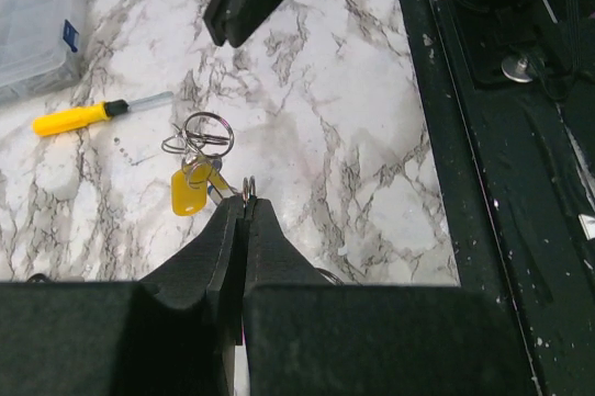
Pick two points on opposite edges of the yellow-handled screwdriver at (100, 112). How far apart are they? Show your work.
Real size ≈ 14.2 cm
Edges: (33, 129), (173, 94)
Size in pixels = √((173 - 33)² + (129 - 94)²) = 144 px
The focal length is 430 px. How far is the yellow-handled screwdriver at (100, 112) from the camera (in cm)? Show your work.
Distance = focal length × real size / size in pixels = 430 × 14.2 / 144 = 42.4 cm
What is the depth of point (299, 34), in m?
0.418
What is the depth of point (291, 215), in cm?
32.4
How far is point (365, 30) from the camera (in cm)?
40.2
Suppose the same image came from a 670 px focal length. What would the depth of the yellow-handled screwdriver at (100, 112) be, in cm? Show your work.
Distance = focal length × real size / size in pixels = 670 × 14.2 / 144 = 66.1 cm
